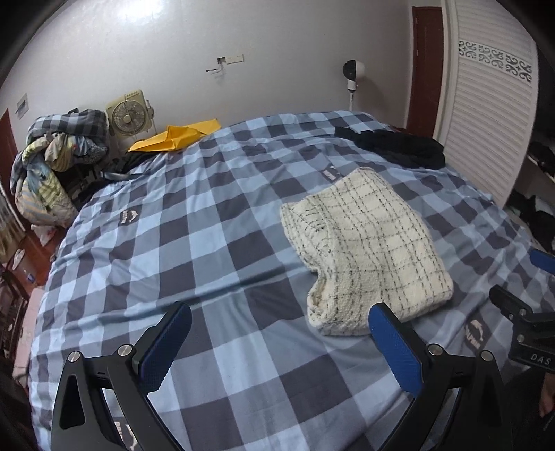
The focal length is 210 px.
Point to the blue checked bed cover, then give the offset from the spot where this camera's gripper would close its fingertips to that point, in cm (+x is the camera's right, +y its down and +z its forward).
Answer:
(194, 243), offset (-18.6, -2.9, 30.5)

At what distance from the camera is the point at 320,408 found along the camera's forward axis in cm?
21.1

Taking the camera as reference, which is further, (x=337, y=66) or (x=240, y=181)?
(x=337, y=66)

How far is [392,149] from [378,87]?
2080 mm

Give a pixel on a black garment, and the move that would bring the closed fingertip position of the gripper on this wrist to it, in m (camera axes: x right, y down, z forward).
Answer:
(395, 146), offset (0.437, -0.395, 0.544)

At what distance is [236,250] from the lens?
414mm

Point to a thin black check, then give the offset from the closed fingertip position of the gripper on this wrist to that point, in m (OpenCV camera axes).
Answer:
(364, 250), offset (0.133, -0.019, 0.191)

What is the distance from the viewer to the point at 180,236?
455mm

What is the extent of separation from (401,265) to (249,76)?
83.34 inches

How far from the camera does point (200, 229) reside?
465 millimetres

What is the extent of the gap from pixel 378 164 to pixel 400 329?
27.80 inches

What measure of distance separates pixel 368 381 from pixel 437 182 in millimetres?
658

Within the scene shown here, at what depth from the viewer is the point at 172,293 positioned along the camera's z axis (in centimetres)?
34.6

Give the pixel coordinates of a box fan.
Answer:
(127, 116)

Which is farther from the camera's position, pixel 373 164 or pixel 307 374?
pixel 373 164

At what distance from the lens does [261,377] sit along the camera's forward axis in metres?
0.250

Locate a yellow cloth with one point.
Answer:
(177, 135)

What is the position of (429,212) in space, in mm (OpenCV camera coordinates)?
(390, -74, 461)

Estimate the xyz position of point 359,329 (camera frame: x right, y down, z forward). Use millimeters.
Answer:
(108, 123, 266)

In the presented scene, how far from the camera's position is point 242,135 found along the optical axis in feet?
2.739

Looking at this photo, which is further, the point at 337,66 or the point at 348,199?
the point at 337,66

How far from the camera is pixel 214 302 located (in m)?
0.335
